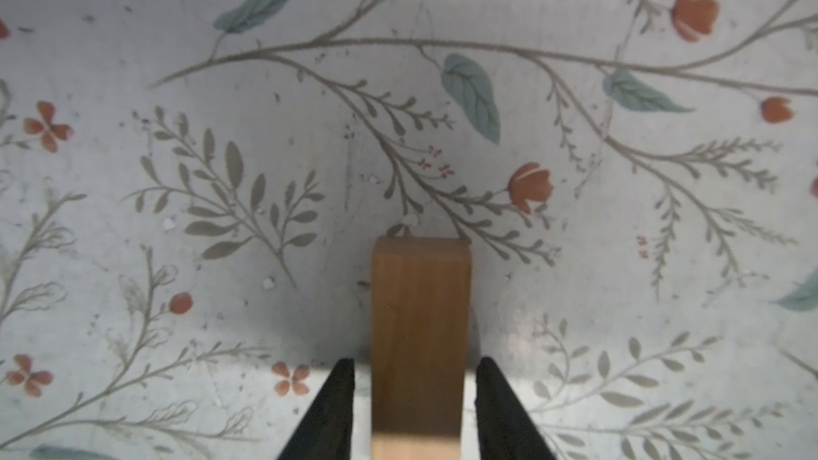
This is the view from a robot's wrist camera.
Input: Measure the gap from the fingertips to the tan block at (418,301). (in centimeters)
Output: The tan block at (418,301) sits 2.8 cm from the gripper's fingertips.
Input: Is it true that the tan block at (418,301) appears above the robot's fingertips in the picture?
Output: Yes.
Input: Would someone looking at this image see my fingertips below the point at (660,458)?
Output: No.
